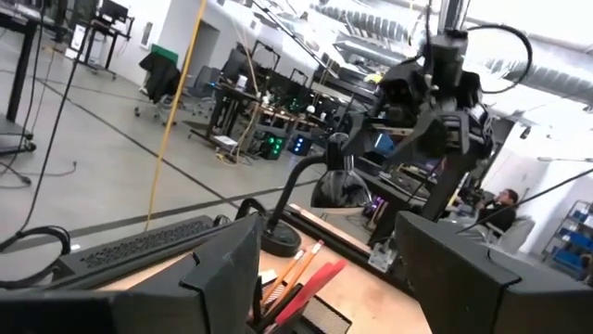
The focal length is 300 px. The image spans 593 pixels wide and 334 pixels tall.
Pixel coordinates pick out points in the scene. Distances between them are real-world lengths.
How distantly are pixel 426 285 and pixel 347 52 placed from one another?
208.51 inches

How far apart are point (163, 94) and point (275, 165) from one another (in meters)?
1.96

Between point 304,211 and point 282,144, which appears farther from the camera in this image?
point 282,144

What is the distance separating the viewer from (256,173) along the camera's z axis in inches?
158.79

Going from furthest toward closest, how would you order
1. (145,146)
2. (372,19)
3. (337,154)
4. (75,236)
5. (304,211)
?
(372,19)
(145,146)
(75,236)
(304,211)
(337,154)

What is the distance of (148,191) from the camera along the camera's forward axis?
239.4cm

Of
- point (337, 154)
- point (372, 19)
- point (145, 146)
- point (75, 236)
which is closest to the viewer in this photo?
point (337, 154)

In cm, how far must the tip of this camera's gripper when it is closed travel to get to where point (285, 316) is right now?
25.8

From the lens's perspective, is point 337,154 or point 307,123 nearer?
point 337,154

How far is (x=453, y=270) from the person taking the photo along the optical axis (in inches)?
2.84

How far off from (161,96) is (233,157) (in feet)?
4.53

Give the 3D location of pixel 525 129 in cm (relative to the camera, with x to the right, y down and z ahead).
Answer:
(325.8, -58.1, 426.3)

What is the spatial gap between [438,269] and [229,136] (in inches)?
183.04

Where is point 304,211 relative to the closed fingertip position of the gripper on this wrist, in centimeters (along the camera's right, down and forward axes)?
(0.7, 11.3, 83.8)

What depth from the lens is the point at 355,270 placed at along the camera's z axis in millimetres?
733

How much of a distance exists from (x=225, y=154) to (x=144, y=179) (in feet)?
5.47

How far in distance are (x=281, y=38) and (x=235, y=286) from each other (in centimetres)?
541.2

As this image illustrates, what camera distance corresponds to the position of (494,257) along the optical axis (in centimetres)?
6.9

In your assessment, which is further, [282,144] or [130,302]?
[282,144]

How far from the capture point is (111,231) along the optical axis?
1.77 meters

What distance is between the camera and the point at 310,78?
5.06m

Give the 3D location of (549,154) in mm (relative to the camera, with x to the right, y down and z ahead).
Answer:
(3553, -219, 4199)

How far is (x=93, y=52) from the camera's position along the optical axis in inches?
186.95

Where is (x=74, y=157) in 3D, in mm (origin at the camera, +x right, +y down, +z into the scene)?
(-1817, -103, 2405)

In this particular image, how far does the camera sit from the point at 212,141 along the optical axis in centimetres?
432.8

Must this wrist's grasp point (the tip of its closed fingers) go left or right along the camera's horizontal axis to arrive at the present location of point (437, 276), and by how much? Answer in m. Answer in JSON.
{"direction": "right", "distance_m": 0.027}

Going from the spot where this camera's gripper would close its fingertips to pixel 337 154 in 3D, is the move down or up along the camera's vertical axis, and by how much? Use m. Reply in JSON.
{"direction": "up", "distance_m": 0.050}
